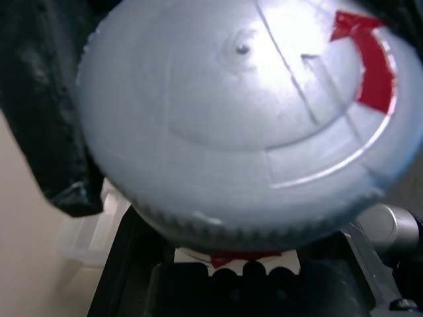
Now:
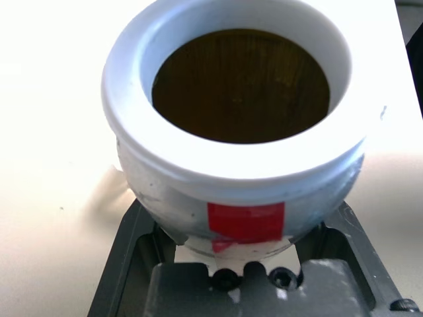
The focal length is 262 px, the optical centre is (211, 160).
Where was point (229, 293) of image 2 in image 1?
on the gripper
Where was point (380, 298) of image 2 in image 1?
on the gripper
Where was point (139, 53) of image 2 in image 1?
out of view
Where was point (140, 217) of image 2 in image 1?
on the gripper
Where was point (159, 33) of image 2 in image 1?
out of view
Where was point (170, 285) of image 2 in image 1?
on the gripper
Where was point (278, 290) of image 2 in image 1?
on the gripper
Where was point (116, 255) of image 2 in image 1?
on the gripper
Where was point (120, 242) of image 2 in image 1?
on the gripper
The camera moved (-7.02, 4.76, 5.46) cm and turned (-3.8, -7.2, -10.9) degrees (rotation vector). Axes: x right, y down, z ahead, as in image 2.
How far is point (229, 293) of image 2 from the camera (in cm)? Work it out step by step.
Match in image 1: it moves with the camera, so can't triangulate
Depth ≈ 5.7 cm
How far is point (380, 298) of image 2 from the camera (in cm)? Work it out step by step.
Match in image 1: it moves with the camera, so can't triangulate
Depth ≈ 6.1 cm
